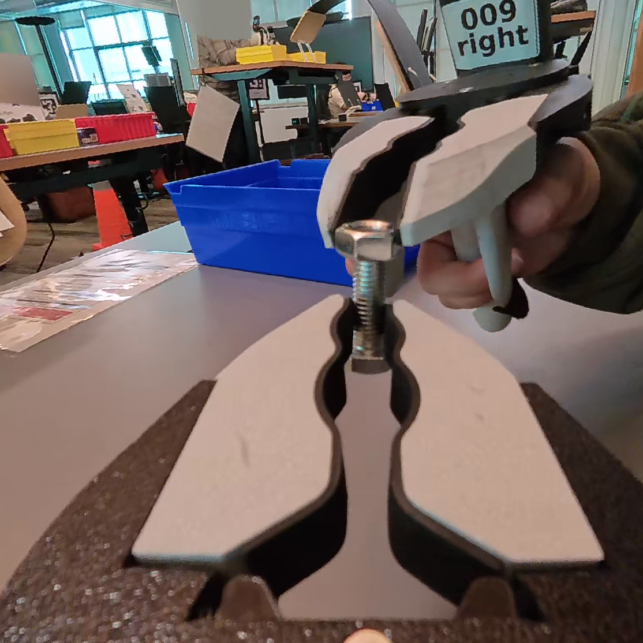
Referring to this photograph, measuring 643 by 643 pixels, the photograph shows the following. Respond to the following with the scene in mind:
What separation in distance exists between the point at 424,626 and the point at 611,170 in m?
0.229

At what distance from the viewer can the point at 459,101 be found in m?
0.188

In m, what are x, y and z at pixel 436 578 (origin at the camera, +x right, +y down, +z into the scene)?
(0.018, 0.040, 0.068)

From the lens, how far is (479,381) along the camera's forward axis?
91mm

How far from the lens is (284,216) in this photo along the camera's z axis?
50.2cm

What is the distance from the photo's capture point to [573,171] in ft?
0.605

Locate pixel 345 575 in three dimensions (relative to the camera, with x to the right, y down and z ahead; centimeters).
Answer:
(1.2, 11.0, 19.5)

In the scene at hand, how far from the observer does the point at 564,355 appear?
0.327 meters

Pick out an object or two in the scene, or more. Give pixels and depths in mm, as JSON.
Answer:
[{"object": "blue bin", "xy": [254, 220], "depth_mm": 532}, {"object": "hex nut", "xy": [366, 239], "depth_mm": 121}, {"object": "grey table", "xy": [57, 436], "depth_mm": 319}, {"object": "silver bolt", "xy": [367, 304], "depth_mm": 128}]

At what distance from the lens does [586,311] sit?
385mm

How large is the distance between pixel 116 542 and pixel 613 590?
0.066 meters

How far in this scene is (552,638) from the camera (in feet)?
0.153

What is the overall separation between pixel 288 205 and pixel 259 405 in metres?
0.424

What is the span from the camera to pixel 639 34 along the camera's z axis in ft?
10.218
